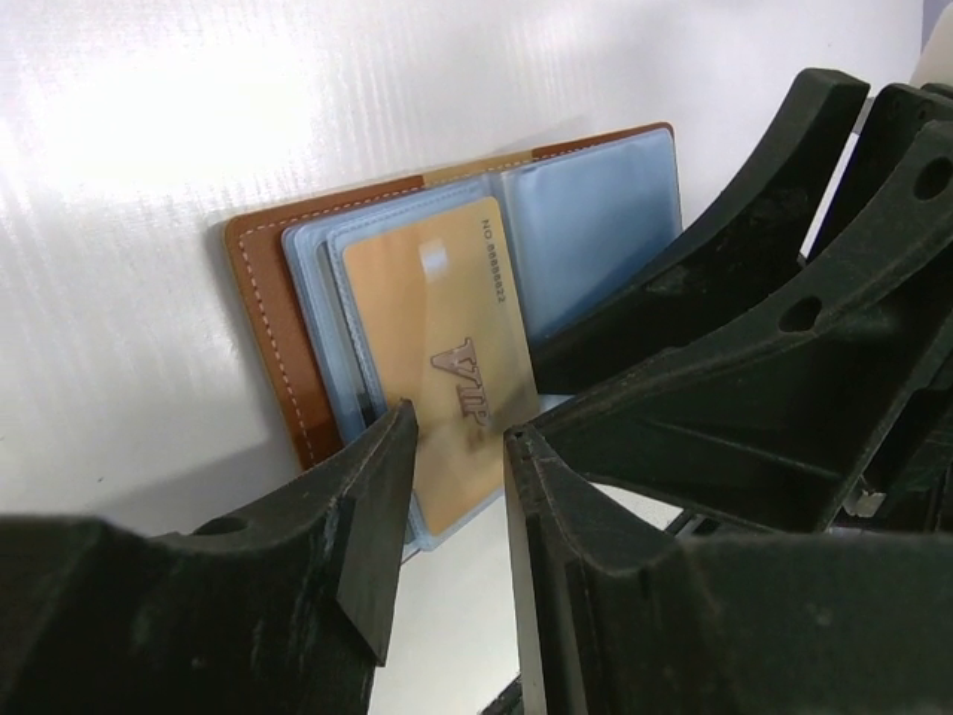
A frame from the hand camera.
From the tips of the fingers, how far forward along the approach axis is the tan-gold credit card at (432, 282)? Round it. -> The tan-gold credit card at (432, 282): 4cm.
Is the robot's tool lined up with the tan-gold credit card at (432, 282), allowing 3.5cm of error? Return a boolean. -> true
